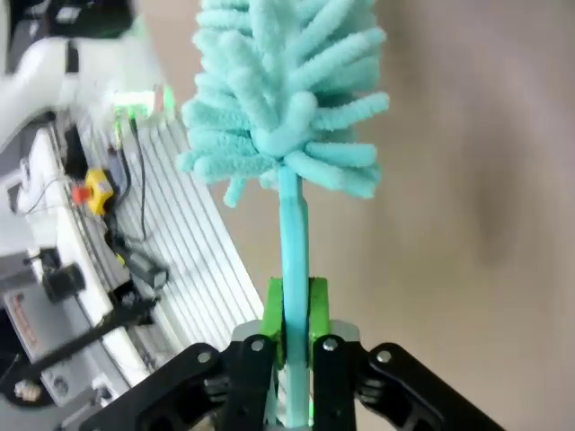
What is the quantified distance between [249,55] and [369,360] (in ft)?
0.33

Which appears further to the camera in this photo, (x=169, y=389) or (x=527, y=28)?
(x=527, y=28)

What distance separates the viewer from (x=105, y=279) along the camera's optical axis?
2.280ft

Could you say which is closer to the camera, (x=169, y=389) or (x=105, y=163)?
(x=169, y=389)

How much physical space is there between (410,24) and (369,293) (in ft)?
0.77

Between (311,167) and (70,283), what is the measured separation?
0.80 meters

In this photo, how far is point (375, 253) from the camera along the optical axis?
274 mm

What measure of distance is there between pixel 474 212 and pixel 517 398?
0.20 meters

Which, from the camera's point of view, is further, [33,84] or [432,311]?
[33,84]

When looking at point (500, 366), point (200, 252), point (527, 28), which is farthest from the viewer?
point (200, 252)

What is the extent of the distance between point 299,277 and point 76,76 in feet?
1.61

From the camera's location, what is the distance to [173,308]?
690mm

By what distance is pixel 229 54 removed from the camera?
0.280 feet

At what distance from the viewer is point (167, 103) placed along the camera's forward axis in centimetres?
53.3

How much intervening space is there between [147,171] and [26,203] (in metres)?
0.56

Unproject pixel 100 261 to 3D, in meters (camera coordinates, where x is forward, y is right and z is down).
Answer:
(0.714, -0.467, 0.100)

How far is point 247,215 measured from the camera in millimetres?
333

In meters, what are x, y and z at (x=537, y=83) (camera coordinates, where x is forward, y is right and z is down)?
(0.172, 0.185, -0.102)

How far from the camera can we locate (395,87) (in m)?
0.23

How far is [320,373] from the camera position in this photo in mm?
87

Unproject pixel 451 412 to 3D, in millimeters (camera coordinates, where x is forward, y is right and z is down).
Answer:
(69, 44, 52)

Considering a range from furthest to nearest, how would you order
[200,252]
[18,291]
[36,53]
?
[18,291]
[200,252]
[36,53]

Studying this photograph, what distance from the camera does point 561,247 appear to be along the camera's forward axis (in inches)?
7.46
